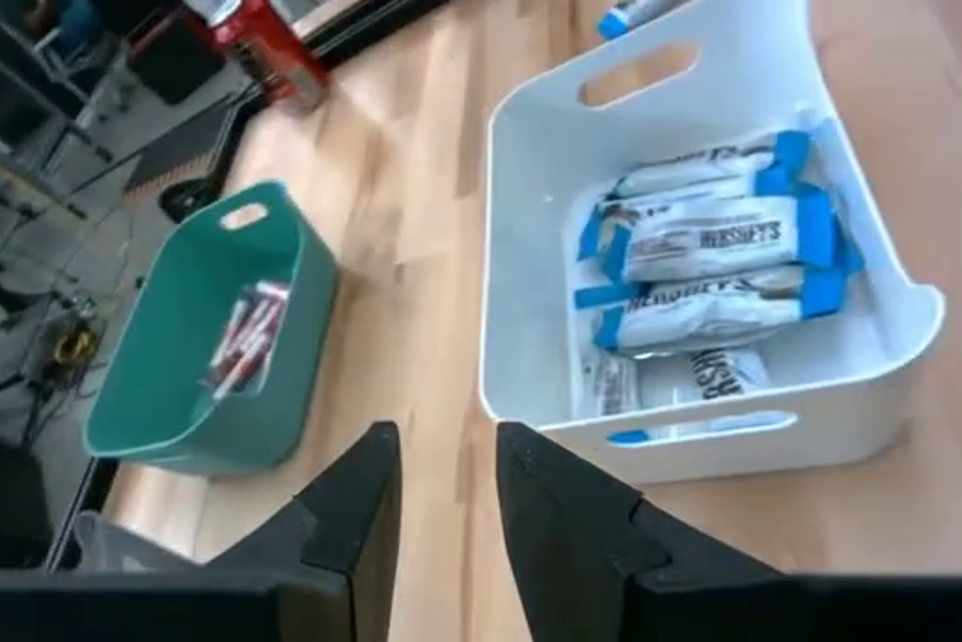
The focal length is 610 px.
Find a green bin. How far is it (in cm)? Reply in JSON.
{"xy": [189, 308], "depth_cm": 49.0}
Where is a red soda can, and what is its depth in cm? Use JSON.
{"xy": [263, 30], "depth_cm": 57.9}
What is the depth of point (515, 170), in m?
0.309
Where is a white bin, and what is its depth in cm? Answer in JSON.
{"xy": [565, 146], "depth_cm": 32.6}
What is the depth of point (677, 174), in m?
0.294
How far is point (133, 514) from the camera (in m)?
0.468
